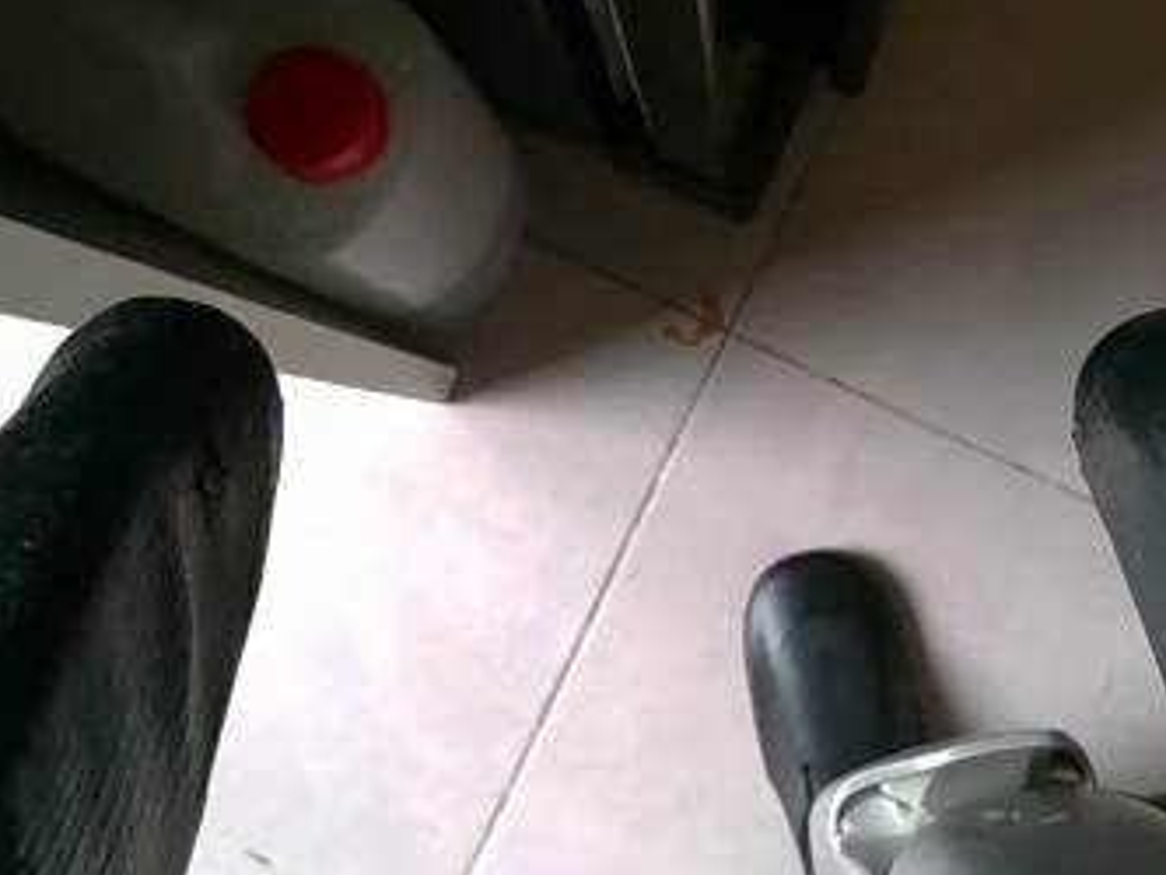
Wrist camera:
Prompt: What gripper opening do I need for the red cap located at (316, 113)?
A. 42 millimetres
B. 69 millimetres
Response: A.

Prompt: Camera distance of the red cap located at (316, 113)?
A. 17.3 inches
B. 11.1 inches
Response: A.

